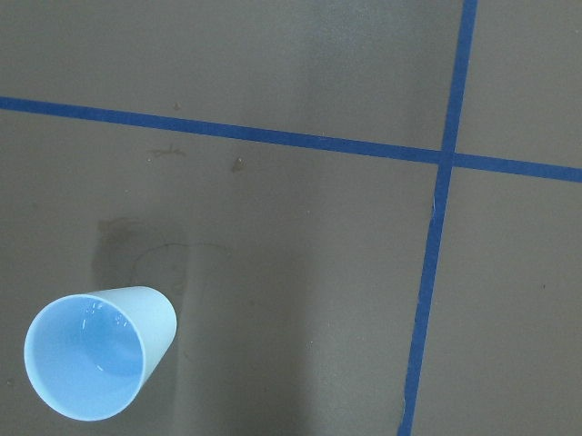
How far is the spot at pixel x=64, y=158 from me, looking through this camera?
~33.5 cm.
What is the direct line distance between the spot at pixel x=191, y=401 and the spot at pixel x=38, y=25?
~32.5 cm.
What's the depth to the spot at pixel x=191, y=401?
~33.3 cm.
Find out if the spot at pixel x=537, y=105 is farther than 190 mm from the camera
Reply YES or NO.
YES.
